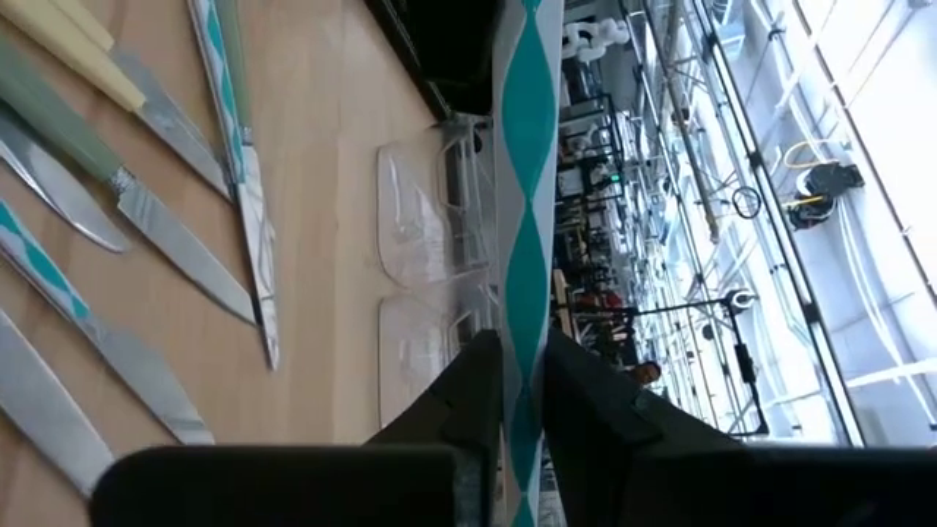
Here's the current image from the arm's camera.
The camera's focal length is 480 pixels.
Q: From the camera's perspective, if the gripper moves sideways to knock the green handle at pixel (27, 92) aside, is the gripper side farthest from the green handle its right or left?
A: right
Q: If a spotlight crossed the photo starting at the right edge, would it light the thin blade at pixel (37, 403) after or before lighting the centre?
A: after
